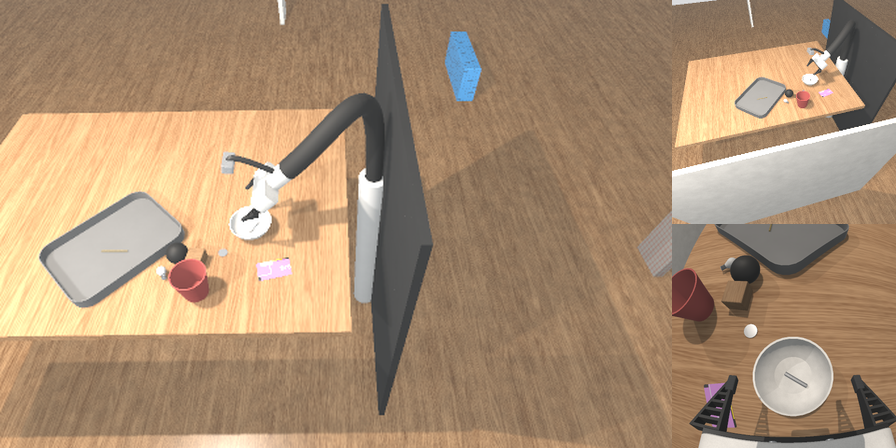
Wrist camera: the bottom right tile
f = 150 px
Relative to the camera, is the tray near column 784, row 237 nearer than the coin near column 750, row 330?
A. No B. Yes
A
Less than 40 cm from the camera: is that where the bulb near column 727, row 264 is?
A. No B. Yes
B
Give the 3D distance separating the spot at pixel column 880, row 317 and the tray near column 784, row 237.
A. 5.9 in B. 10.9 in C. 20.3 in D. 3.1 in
B
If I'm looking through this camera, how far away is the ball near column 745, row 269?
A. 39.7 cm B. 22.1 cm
B
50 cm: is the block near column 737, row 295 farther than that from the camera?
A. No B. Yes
A
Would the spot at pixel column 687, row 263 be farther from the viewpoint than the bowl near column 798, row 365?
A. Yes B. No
A
